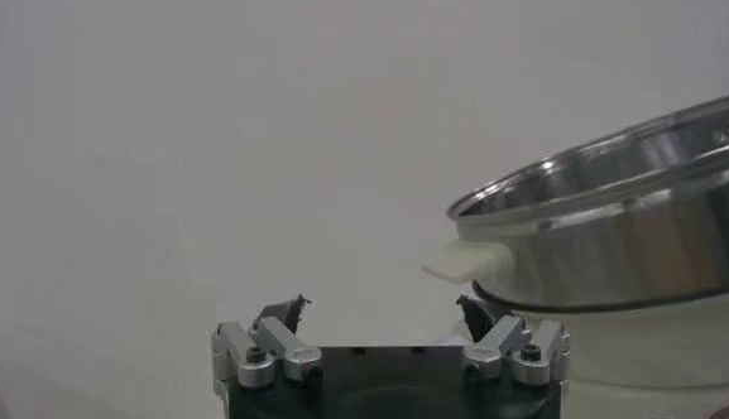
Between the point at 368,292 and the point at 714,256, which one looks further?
the point at 368,292

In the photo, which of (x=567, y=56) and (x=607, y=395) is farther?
(x=567, y=56)

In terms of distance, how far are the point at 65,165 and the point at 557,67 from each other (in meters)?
0.725

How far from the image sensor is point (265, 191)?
58.8cm

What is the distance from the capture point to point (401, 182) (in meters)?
0.610

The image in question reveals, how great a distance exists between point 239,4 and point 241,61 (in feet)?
0.249

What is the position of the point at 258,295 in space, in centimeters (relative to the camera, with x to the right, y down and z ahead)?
(-15.4, 12.5, 60.2)

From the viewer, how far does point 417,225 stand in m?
0.619

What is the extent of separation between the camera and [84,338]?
0.584 meters

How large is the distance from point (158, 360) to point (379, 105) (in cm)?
48.9

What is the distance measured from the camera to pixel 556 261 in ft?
0.895

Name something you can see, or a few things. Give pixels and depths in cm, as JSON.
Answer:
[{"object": "steamer", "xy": [623, 229], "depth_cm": 24.7}]

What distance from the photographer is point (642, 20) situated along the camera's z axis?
64.6 cm

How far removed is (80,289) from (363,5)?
1.852ft

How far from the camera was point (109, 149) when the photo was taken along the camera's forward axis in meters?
0.561

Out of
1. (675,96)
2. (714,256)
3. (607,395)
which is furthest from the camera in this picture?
(675,96)

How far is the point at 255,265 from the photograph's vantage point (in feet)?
1.959

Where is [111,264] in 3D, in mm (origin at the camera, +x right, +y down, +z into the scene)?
(-356, 77, 577)
